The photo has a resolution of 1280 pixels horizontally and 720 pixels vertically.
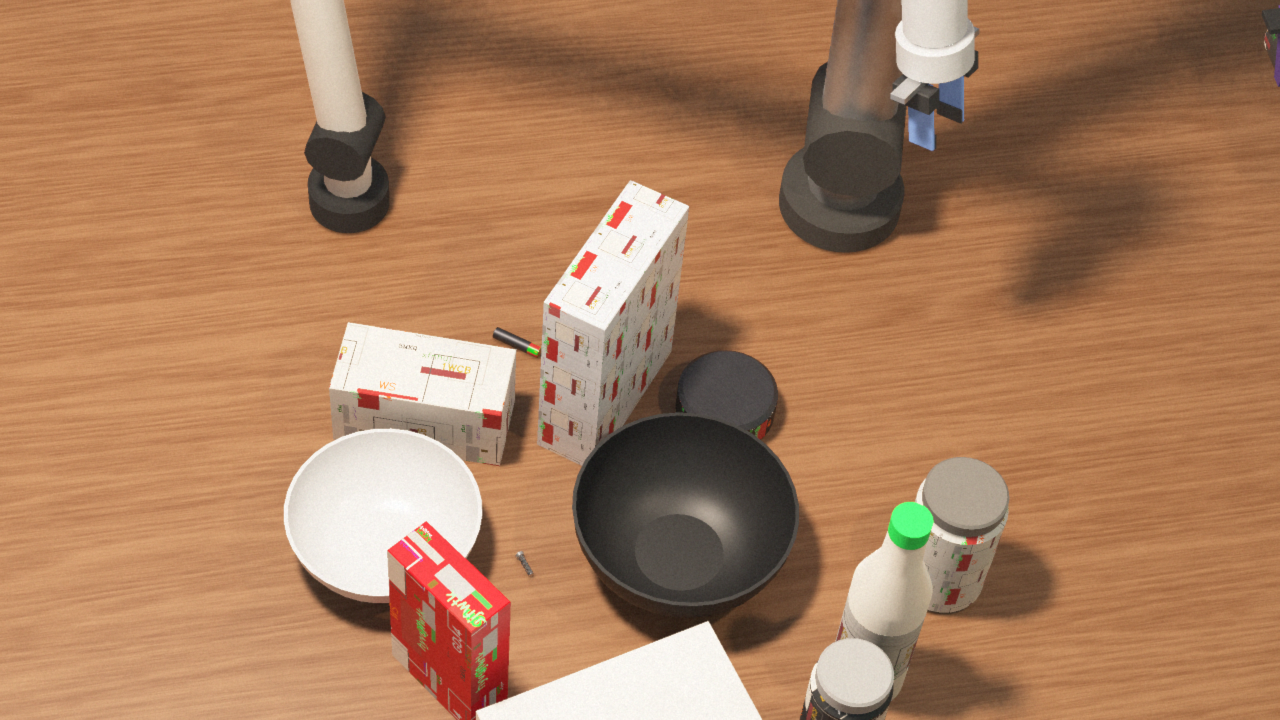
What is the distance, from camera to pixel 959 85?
1784 millimetres

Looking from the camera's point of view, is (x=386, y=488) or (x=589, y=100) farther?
(x=589, y=100)

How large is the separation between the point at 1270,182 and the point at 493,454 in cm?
79.7

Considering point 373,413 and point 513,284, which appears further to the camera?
point 513,284

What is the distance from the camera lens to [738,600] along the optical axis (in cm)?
177.1

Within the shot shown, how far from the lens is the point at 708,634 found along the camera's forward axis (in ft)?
5.73

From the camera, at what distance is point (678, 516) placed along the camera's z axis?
1885mm

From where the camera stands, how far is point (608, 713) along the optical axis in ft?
5.59

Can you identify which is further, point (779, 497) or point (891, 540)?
point (779, 497)

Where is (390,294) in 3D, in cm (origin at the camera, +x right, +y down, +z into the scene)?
(-21.9, -5.8, 200.6)

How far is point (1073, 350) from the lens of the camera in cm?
201.7

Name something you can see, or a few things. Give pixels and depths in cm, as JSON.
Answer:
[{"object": "box", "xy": [425, 389], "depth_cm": 185.7}, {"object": "jar", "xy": [850, 683], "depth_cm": 165.8}]

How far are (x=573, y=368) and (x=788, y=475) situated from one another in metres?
0.19

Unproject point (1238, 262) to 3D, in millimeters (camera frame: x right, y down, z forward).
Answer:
(547, -89, 2088)

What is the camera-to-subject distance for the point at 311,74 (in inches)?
74.99

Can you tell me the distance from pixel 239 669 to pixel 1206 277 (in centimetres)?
93.3

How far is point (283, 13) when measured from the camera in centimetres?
219.6

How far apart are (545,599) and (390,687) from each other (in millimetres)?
145
